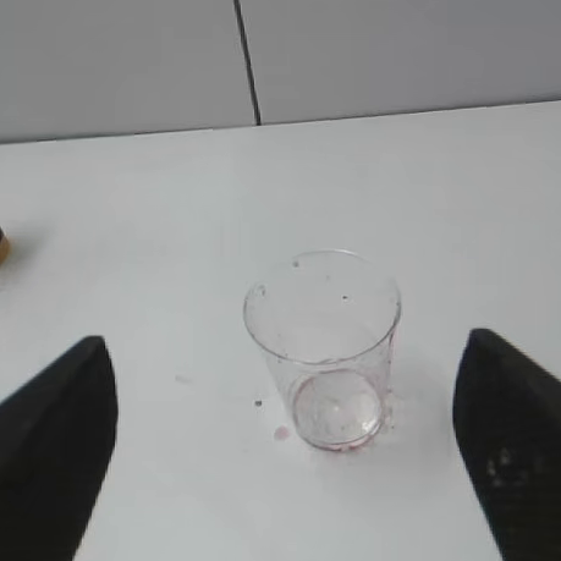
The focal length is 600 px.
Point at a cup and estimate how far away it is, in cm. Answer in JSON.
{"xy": [323, 348], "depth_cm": 36.2}
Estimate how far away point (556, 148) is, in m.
0.471
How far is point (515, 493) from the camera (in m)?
0.098
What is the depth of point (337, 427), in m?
0.298
